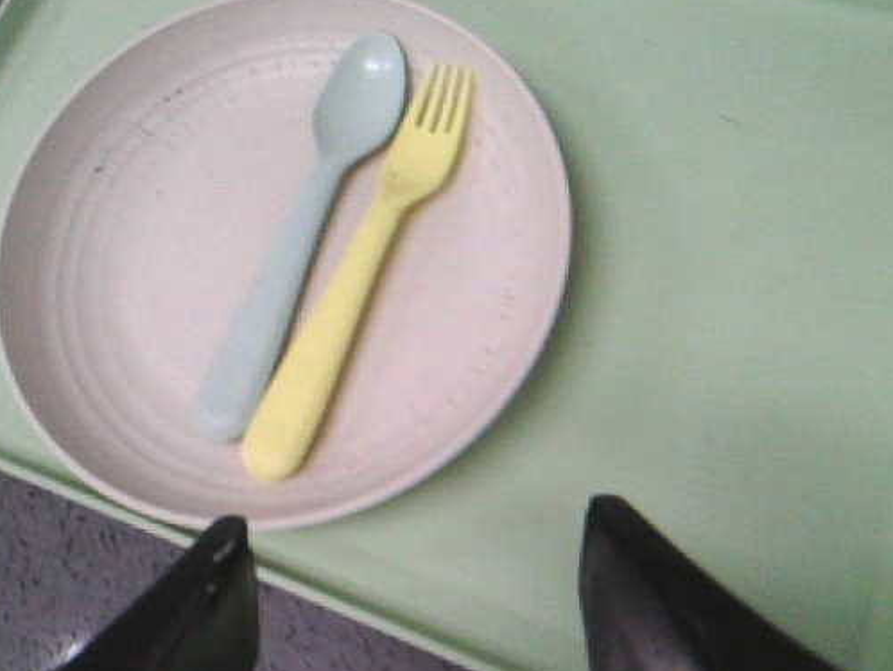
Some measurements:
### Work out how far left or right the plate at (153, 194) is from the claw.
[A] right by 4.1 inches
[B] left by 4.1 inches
B

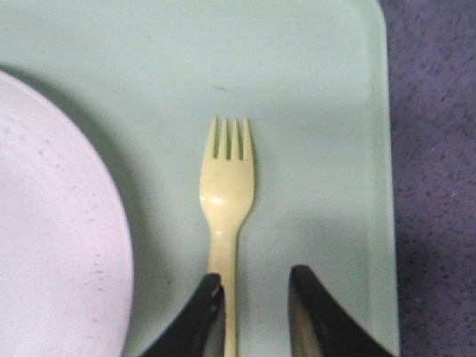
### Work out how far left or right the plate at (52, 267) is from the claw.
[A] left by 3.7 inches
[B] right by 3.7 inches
A

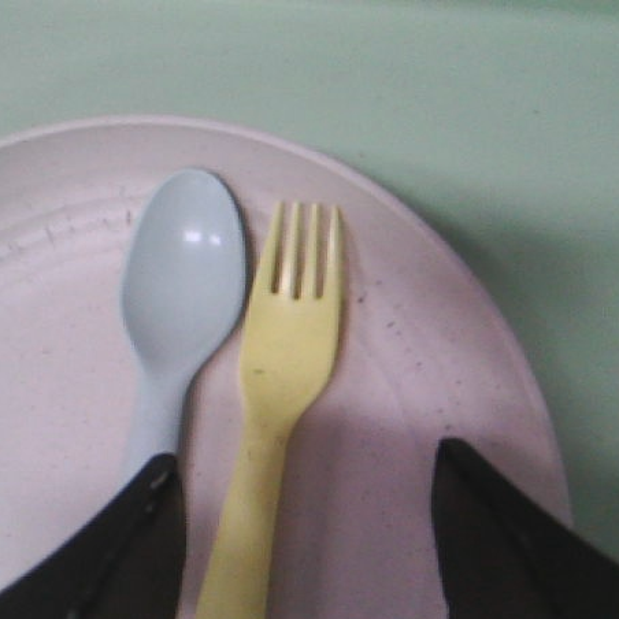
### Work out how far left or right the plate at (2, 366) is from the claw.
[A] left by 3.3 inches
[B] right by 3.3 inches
A

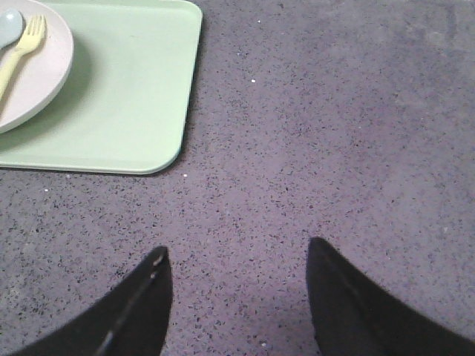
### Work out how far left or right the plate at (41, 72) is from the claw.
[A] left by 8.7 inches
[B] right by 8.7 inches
A

